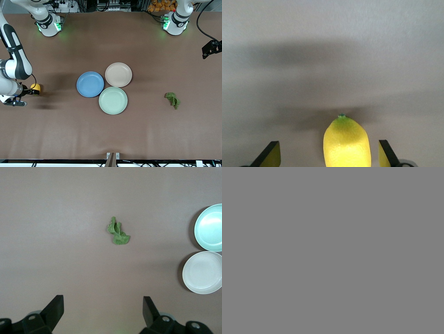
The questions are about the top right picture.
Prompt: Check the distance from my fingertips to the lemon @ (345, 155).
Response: 3.9 centimeters

